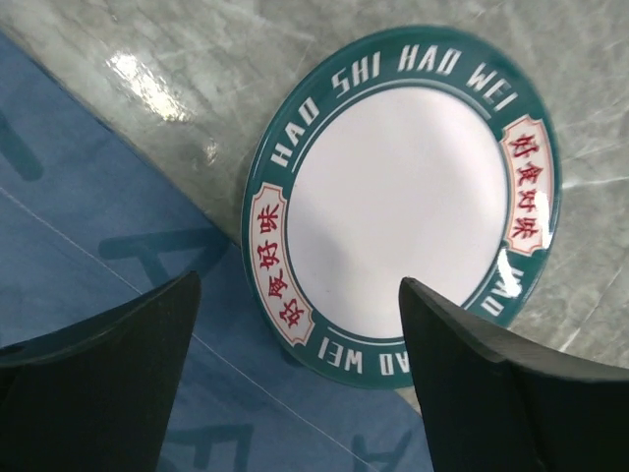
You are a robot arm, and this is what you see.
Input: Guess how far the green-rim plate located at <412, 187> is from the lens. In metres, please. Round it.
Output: 0.22 m.
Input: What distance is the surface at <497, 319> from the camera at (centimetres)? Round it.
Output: 25 cm.
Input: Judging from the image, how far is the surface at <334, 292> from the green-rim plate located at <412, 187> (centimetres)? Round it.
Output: 8 cm.
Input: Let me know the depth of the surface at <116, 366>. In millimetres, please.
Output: 88 mm.
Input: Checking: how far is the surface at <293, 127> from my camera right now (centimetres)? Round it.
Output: 18 cm.
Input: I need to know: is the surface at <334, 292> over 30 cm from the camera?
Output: No.
